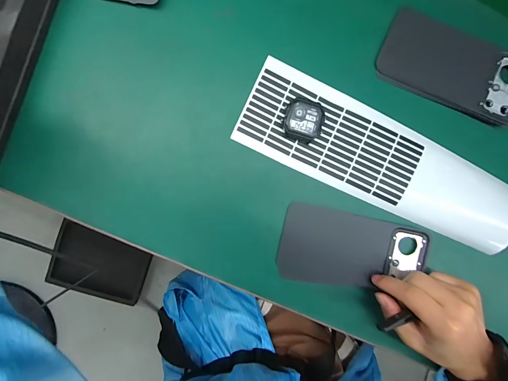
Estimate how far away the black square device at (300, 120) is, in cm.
31.2
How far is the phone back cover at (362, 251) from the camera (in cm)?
32.2
